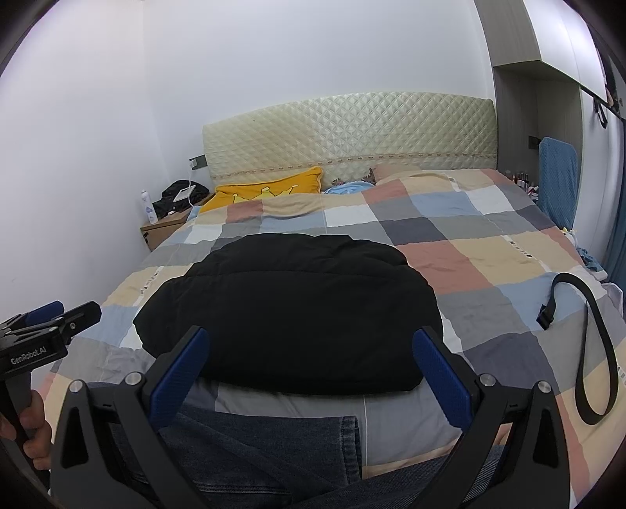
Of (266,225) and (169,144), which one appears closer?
(266,225)

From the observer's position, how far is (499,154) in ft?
3.222

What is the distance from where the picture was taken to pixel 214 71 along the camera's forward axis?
3.481 ft

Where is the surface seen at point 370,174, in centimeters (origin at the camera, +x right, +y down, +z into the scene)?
(32.0, -44.1, 119.6)

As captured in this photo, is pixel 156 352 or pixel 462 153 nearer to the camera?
pixel 156 352

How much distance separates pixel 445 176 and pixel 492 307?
69.9cm

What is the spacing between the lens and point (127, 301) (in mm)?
622

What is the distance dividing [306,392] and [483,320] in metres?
0.365

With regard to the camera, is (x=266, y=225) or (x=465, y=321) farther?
(x=266, y=225)

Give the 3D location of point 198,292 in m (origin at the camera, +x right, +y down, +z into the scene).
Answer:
(-0.187, 0.057, 0.372)

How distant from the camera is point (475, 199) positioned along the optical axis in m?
0.794

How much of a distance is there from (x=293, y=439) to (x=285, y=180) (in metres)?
1.137

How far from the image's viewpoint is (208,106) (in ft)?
3.919

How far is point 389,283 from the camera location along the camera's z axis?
0.368 meters

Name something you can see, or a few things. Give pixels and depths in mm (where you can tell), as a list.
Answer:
- bedspread (489, 266): 508 mm
- black belt (611, 365)
- blue towel (556, 172)

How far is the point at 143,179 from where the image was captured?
4.176 ft

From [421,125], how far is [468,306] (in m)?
1.012

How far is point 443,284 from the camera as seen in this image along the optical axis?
1.627 feet
